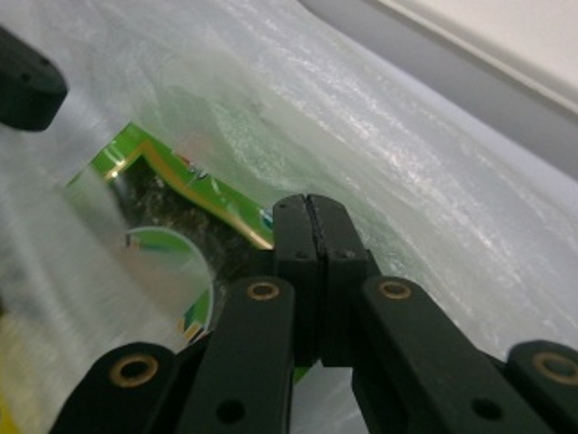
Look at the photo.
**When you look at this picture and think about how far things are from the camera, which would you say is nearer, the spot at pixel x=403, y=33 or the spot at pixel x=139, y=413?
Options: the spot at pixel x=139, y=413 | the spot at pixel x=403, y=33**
the spot at pixel x=139, y=413

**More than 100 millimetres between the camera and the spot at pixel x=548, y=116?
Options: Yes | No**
Yes

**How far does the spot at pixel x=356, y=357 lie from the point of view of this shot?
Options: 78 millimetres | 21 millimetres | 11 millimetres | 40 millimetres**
78 millimetres

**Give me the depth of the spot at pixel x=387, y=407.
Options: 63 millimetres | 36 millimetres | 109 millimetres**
63 millimetres

